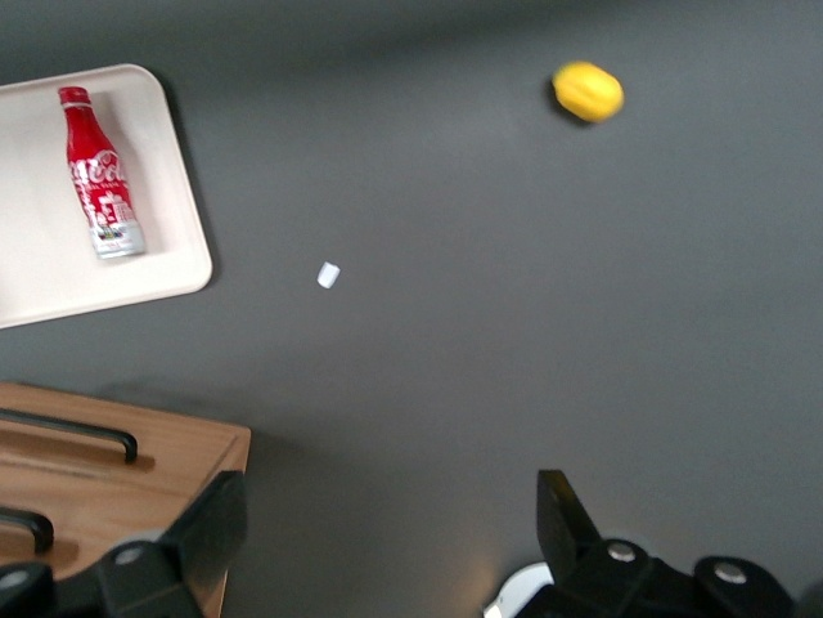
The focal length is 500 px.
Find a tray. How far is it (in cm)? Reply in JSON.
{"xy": [53, 276], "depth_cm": 61.4}
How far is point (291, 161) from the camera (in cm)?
60.0
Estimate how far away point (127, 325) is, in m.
0.631
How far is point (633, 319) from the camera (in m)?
0.665
